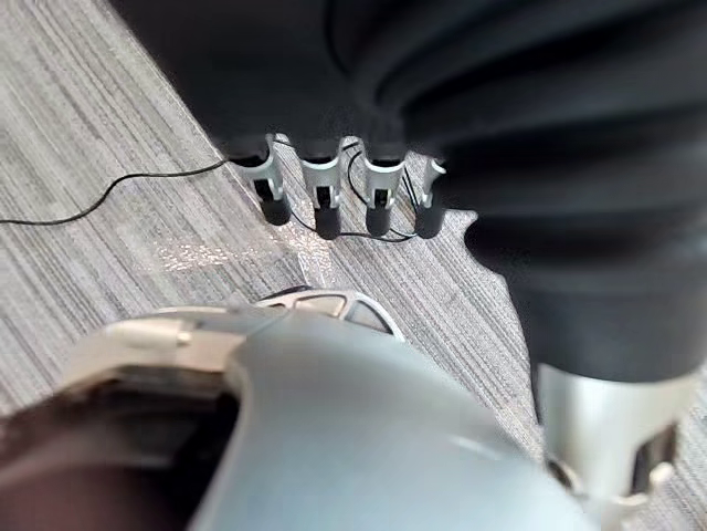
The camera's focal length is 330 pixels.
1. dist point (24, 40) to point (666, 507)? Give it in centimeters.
138 cm
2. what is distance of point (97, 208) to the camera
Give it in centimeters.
52 cm
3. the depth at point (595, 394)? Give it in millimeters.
64 mm
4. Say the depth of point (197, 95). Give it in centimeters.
8 cm
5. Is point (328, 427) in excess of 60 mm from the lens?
yes
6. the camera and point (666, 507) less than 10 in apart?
no
